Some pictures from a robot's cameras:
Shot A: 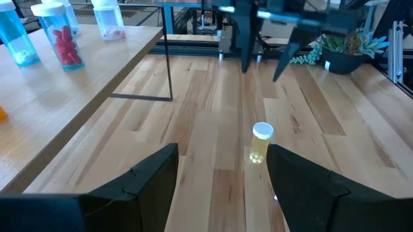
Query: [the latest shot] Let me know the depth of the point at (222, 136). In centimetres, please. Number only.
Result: 35.6
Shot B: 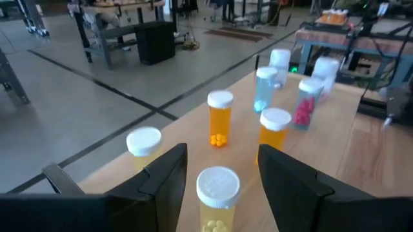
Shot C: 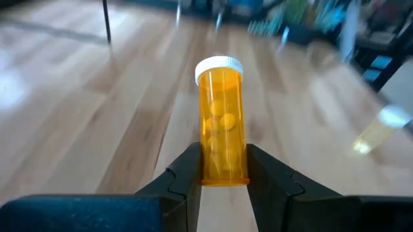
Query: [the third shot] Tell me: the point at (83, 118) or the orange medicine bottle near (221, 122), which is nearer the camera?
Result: orange medicine bottle near (221, 122)
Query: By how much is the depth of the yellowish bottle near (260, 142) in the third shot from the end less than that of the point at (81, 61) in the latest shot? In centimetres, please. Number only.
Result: 4.3
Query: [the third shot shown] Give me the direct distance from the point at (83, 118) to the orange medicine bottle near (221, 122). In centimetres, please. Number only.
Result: 20.9
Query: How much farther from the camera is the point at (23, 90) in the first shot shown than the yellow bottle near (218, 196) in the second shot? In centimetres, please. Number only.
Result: 7.7
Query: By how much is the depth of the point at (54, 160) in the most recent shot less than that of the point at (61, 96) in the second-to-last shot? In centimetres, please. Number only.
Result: 215.2
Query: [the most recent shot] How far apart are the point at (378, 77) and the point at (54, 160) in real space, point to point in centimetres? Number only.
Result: 80.6
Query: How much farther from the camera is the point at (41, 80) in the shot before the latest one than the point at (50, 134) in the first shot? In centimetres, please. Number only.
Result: 257.0
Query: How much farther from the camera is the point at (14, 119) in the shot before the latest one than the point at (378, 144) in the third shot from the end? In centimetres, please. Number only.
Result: 162.3
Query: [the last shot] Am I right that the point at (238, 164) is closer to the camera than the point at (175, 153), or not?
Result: yes
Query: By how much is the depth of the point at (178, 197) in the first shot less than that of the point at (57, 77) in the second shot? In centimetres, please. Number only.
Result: 253.9
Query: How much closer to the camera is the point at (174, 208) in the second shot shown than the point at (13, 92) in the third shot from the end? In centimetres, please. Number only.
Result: 11.5
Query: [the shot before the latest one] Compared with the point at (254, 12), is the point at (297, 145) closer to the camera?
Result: yes
